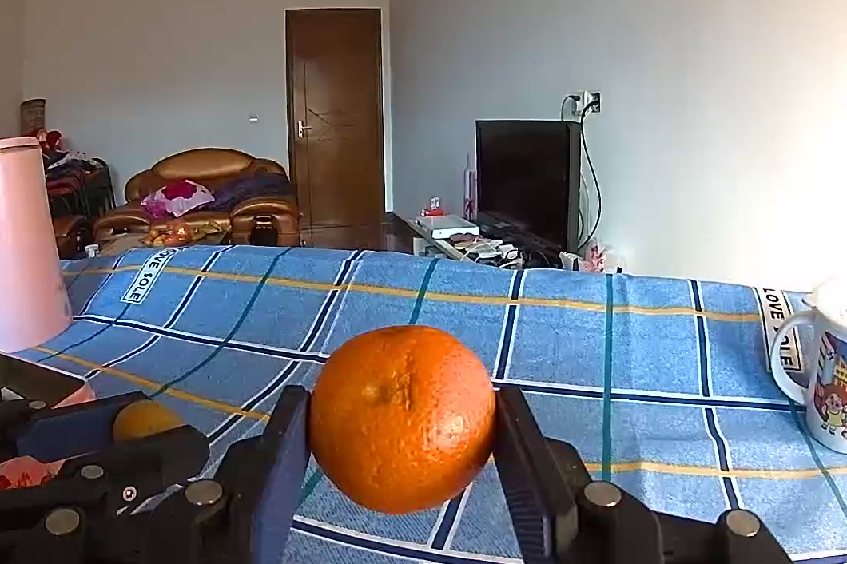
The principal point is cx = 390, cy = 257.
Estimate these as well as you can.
Taking the camera as the origin, where is the tall pink kettle? Express it as x, y, z in m along x right, y down, z forward.
Answer: [-0.390, 0.022, 0.384]
